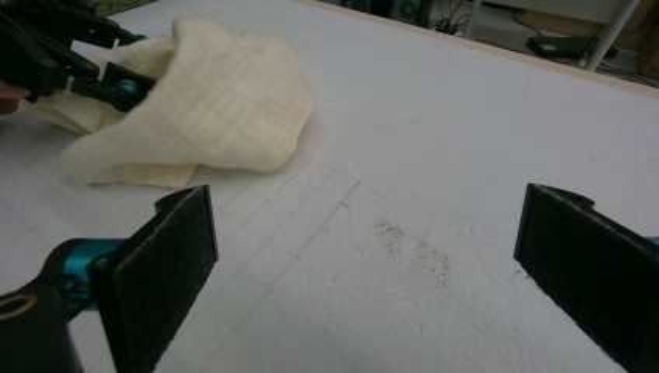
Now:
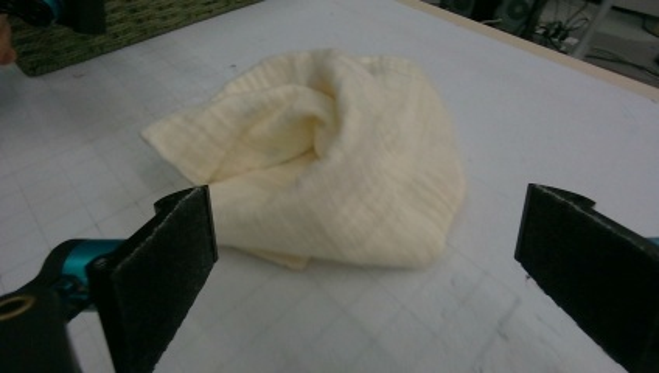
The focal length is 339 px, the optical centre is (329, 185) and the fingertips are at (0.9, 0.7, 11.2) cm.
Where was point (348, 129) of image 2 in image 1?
[183, 50]
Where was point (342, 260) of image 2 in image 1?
[209, 163]
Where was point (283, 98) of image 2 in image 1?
[147, 47]
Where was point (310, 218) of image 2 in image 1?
[163, 121]
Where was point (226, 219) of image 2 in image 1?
[97, 137]
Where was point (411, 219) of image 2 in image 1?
[263, 127]
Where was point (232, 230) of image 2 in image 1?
[104, 146]
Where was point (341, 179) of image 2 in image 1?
[184, 88]
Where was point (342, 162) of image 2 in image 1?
[180, 74]
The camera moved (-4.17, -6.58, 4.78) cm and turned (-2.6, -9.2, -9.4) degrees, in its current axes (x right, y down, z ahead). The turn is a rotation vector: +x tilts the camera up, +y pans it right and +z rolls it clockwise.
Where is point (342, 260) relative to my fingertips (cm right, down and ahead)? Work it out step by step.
Same point in image 1: (209, 163)
Lens distortion: small
Corrected for the turn = (209, 163) rotated by (2.6, 9.2, 9.4) degrees = (273, 134)
Shift in y = 134 - 260 = -126 px
Pixels from centre = 134 - 185 = -51 px
Depth = (focal length × move down - pixels from centre × move ahead) / shift = (339 × (-6.58) - (-51) × 4.78) / (-126) = (-2230.62 - (-243.78)) / (-126) = -1986.84 / (-126) = 15.8 cm
Right of the camera = (x - centre x) × depth / focal length = (342 - 329) × 15.8 / 339 = 0.6 cm
Down from the camera = (y - centre y) × depth / focal length = (260 - 185) × 15.8 / 339 = 3.5 cm
From the fingertips = (right, down, depth) - fingertips = (0.6, 3.5, 15.8) - (0.9, 0.7, 11.2) = (-0.3, 2.8, 4.6) cm
If I closed now, would that point be between the fingertips? no
